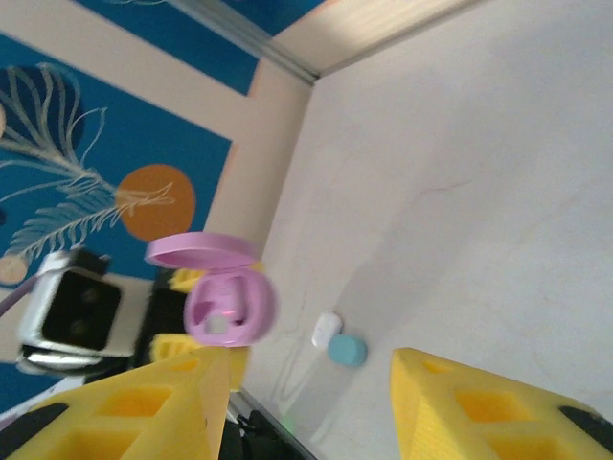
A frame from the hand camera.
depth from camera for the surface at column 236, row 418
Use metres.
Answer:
That's 0.731 metres.
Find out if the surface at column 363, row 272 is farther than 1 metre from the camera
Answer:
No.
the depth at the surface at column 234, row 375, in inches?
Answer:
7.9 inches.
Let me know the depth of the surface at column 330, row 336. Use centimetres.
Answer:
Estimated at 56.9 centimetres.
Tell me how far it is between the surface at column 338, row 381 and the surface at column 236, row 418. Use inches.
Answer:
Roughly 11.7 inches.
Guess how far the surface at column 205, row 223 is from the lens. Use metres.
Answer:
About 0.834 metres.
